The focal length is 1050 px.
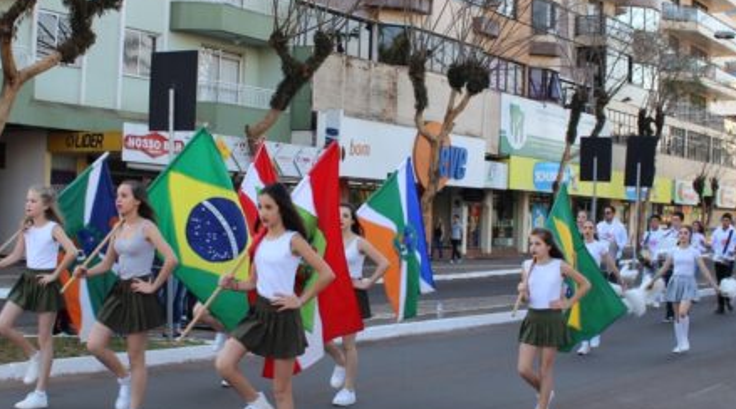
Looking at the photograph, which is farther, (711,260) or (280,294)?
(711,260)

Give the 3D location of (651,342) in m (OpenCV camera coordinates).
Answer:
(4.07, 1.99, 15.29)

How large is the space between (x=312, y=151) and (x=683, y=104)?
111 ft

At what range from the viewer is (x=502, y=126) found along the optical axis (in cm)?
4371

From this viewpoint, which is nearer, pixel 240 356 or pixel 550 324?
pixel 240 356

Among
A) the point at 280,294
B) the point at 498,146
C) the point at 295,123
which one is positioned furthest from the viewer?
the point at 498,146

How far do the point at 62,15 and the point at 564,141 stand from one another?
27.7 metres

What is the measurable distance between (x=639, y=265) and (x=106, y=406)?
15753 millimetres

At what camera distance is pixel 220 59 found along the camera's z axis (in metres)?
32.0

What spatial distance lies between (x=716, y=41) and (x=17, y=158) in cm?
4852

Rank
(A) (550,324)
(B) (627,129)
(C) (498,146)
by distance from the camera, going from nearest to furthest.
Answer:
(A) (550,324) < (C) (498,146) < (B) (627,129)

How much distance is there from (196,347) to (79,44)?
7.90m

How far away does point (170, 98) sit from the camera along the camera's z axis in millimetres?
13187

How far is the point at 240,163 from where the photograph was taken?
2948 centimetres

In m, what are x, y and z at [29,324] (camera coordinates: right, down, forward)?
(-4.12, 1.46, 12.78)

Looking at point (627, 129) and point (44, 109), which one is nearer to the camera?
point (44, 109)

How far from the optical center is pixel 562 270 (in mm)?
8672

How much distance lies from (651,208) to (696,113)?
8.43 m

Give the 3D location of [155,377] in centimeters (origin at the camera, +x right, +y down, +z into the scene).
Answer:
(-215, 175, 1062)

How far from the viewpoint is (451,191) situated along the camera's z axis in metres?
42.5

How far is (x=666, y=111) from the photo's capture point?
4849 centimetres

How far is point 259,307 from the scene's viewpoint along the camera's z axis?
6.69 m

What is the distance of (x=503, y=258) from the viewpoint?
41729mm
